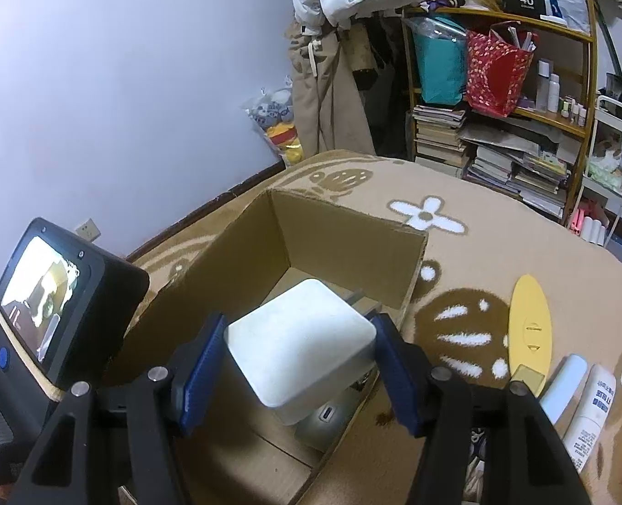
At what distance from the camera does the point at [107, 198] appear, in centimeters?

Approximately 91.0 cm.

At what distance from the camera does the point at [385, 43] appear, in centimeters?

Approximately 90.2 cm.

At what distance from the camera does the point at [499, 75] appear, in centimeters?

Approximately 56.7 cm.

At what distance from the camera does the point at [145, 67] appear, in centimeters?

Approximately 77.1 cm.

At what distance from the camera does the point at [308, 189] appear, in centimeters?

Approximately 48.4 cm.

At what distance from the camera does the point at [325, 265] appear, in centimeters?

Approximately 28.4 cm.

